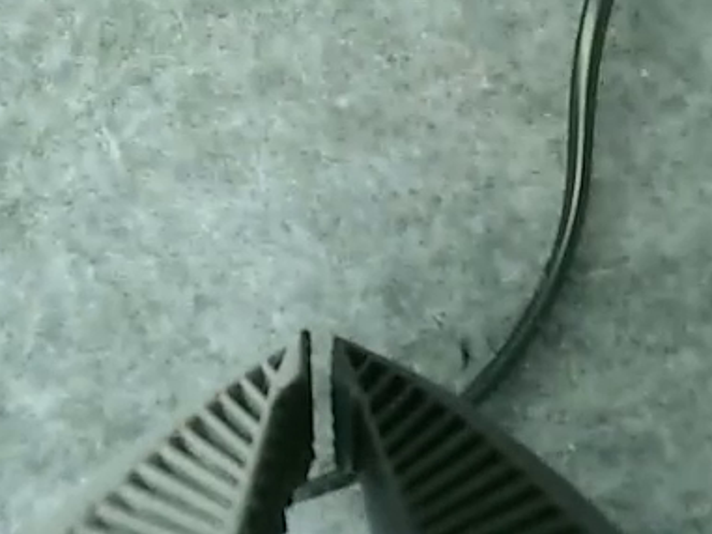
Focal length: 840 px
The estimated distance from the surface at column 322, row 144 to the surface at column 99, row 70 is 0.05 m.
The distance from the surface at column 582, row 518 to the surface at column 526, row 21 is 0.11 m.
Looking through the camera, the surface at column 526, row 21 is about 0.16 m away.
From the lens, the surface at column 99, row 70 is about 0.18 m away.
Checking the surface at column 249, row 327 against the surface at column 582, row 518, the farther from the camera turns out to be the surface at column 249, row 327.
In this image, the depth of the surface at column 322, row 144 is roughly 0.17 m.
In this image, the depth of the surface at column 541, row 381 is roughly 0.15 m.
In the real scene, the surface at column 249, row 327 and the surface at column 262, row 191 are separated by 0.03 m, point to point.
